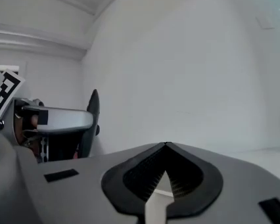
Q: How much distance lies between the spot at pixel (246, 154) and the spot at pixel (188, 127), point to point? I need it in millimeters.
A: 365 millimeters
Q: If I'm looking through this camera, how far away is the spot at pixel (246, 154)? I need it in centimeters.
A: 32.5 centimeters
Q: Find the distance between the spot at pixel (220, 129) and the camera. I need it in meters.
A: 0.413 meters
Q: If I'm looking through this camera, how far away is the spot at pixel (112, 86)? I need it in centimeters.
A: 96.8 centimeters
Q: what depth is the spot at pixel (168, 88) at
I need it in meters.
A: 0.579 meters
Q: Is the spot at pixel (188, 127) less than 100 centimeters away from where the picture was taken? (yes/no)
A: Yes
